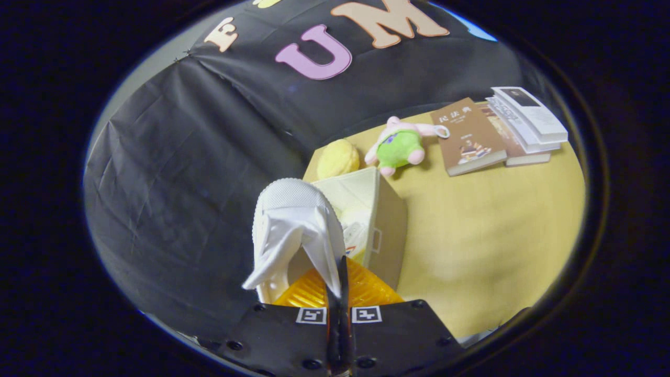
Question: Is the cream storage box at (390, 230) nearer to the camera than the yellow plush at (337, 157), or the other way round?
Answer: cream storage box

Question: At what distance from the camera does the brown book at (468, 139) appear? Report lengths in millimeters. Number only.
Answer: 309

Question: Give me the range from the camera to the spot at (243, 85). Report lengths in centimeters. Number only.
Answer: 66

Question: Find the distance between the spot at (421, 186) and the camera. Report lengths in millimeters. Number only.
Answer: 400

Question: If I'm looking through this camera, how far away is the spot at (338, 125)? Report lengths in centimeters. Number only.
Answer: 85

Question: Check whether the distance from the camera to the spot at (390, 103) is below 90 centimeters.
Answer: yes

